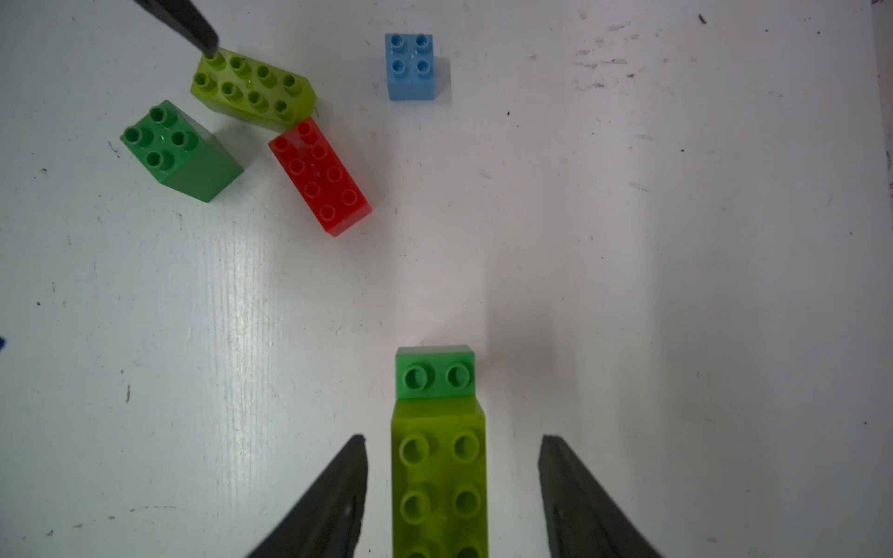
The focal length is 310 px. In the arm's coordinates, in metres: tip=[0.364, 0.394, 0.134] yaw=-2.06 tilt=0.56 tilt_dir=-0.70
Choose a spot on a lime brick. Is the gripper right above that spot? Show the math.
Lime brick: pixel (243, 88)
Going straight down, the gripper lands at: (448, 442)
Error right in the image ≈ -0.120 m
Error up in the image ≈ 0.168 m
Image right, in the arm's axes = (cos(yaw), sin(yaw)) = (cos(-2.06), sin(-2.06)) = (-0.470, -0.883)
Image up, in the arm's axes = (-sin(yaw), cos(yaw)) = (0.883, -0.470)
Move = error right × image right + error up × image up = -0.120 × (-0.470, -0.883) + 0.168 × (0.883, -0.470) = (0.205, 0.027) m
Goal = tip + move = (0.364, 0.394) + (0.205, 0.027) = (0.569, 0.421) m
Length of the move = √(0.205² + 0.027²) = 0.207 m
Lined up (within 0.02 m)? 0.207 ≥ 0.02, so no
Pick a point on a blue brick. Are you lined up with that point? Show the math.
Blue brick: pixel (410, 49)
Going straight down, the gripper lands at: (448, 442)
Error right in the image ≈ -0.016 m
Error up in the image ≈ 0.200 m
Image right, in the arm's axes = (cos(yaw), sin(yaw)) = (cos(-2.06), sin(-2.06)) = (-0.470, -0.883)
Image up, in the arm's axes = (-sin(yaw), cos(yaw)) = (0.883, -0.470)
Move = error right × image right + error up × image up = -0.016 × (-0.470, -0.883) + 0.200 × (0.883, -0.470) = (0.184, -0.080) m
Goal = tip + move = (0.364, 0.394) + (0.184, -0.080) = (0.548, 0.314) m
Length of the move = √(0.184² + (-0.080)²) = 0.201 m
Lined up (within 0.02 m)? 0.201 ≥ 0.02, so no
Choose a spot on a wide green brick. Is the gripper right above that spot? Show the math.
Wide green brick: pixel (175, 148)
Going straight down, the gripper lands at: (448, 442)
Error right in the image ≈ -0.144 m
Error up in the image ≈ 0.122 m
Image right, in the arm's axes = (cos(yaw), sin(yaw)) = (cos(-2.06), sin(-2.06)) = (-0.470, -0.883)
Image up, in the arm's axes = (-sin(yaw), cos(yaw)) = (0.883, -0.470)
Move = error right × image right + error up × image up = -0.144 × (-0.470, -0.883) + 0.122 × (0.883, -0.470) = (0.175, 0.070) m
Goal = tip + move = (0.364, 0.394) + (0.175, 0.070) = (0.539, 0.464) m
Length of the move = √(0.175² + 0.070²) = 0.188 m
Lined up (within 0.02 m)? 0.188 ≥ 0.02, so no
